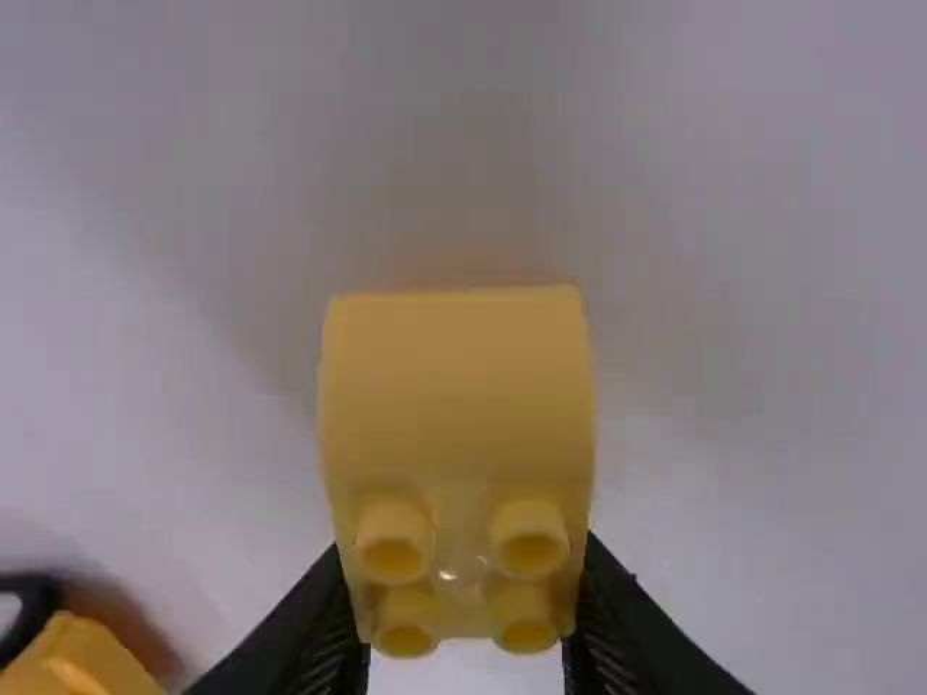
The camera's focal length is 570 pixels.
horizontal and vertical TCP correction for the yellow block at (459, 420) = left by 0 centimetres; up by 4 centimetres
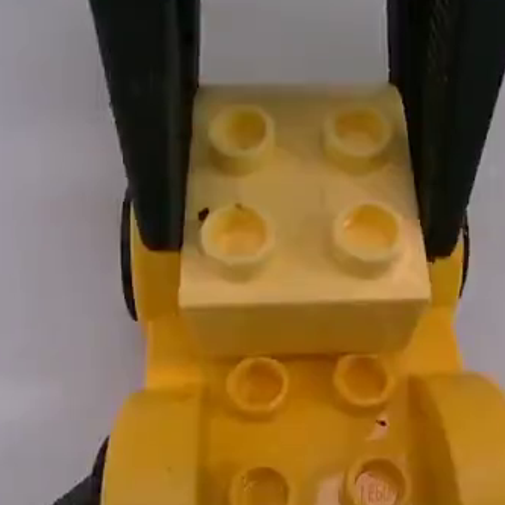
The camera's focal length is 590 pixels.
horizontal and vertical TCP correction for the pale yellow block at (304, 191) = left by 0 centimetres; up by 5 centimetres
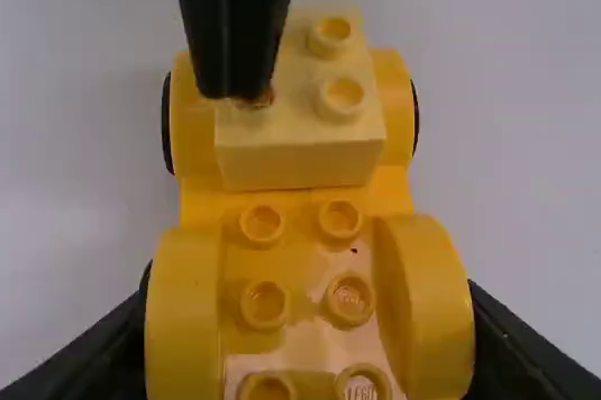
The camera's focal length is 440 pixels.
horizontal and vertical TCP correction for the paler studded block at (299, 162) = left by 0 centimetres; up by 3 centimetres
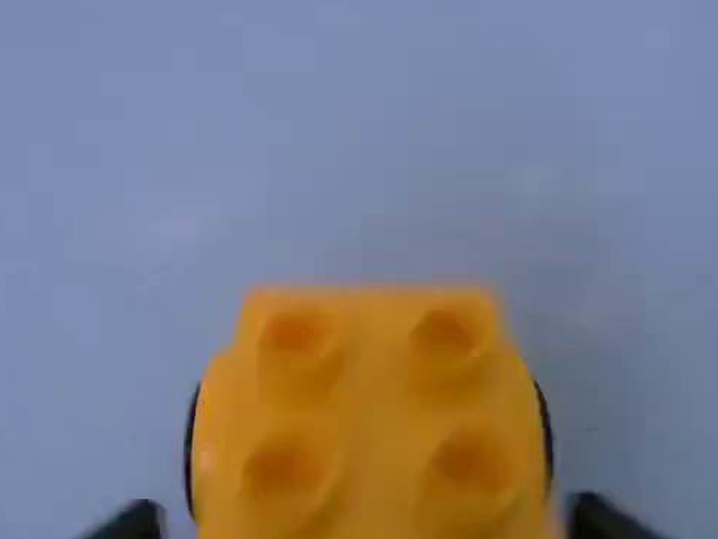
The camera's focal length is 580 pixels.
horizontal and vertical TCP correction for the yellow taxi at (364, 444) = left by 0 centimetres; up by 3 centimetres
